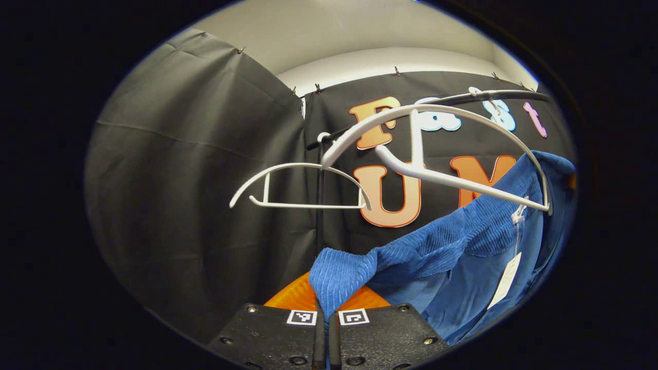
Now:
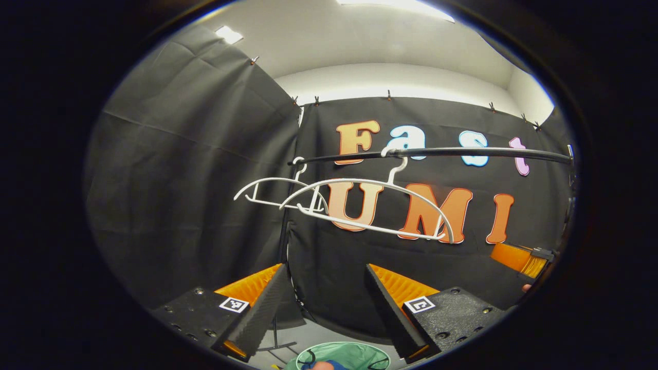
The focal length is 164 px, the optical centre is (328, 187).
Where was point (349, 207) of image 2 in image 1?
[387, 198]
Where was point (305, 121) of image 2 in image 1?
[310, 111]
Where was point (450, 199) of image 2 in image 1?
[498, 169]
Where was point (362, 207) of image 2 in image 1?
[404, 195]
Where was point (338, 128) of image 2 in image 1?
[352, 110]
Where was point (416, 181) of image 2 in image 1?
[459, 154]
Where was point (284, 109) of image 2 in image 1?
[283, 100]
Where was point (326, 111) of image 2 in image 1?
[331, 97]
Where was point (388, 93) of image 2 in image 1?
[396, 70]
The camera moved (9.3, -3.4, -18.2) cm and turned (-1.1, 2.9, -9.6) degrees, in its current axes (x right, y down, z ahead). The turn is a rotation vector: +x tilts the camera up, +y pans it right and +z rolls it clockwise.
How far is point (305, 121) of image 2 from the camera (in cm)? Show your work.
In image 1: (310, 111)
Lens distortion: too large to triangulate
Depth ≈ 108.8 cm
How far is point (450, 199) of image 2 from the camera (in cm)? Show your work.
In image 1: (498, 169)
Lens distortion: too large to triangulate
Depth ≈ 58.4 cm
